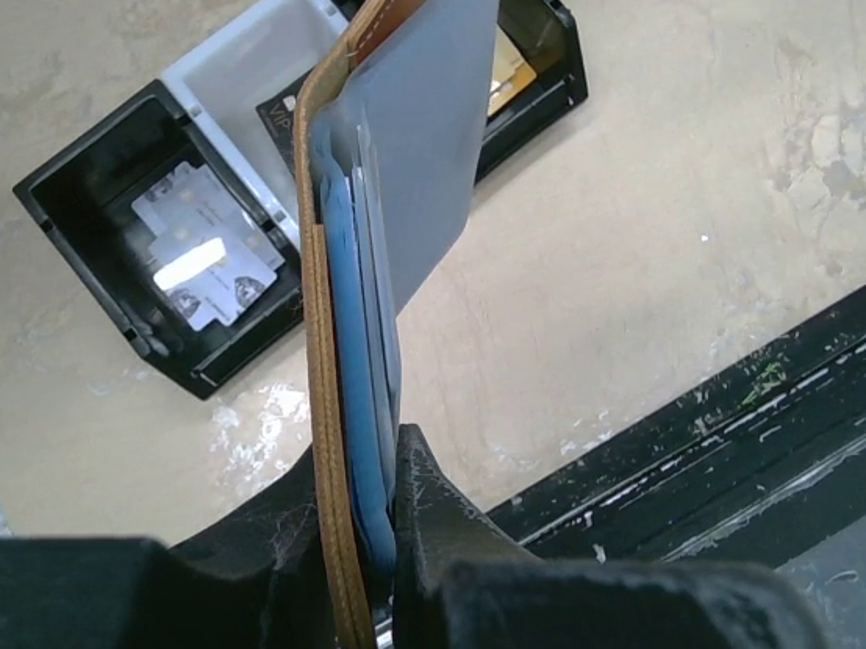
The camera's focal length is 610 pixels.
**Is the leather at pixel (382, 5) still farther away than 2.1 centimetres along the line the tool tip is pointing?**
yes

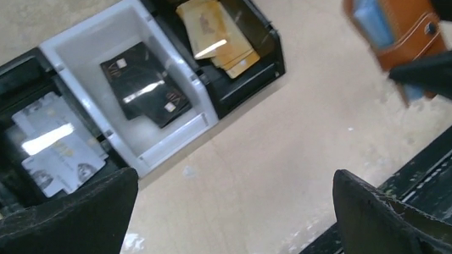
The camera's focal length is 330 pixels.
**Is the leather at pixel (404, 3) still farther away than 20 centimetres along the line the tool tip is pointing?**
no

